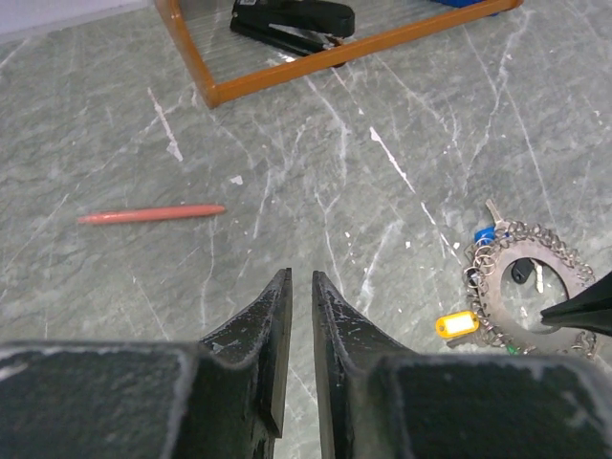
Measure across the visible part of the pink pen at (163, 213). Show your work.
Physical size ~ 14.7 cm
Edge pixels: (77, 221), (224, 208)
Apparent size = sqrt((224 - 77)**2 + (221 - 208)**2) = 148 px
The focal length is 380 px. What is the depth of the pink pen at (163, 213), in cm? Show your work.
Depth = focal length * physical size / apparent size = 380 * 14.7 / 148 = 37.7 cm
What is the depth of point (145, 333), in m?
0.354
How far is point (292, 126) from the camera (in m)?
0.449
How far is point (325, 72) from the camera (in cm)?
48.2
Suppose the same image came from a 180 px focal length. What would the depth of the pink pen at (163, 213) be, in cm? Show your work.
Depth = focal length * physical size / apparent size = 180 * 14.7 / 148 = 17.9 cm
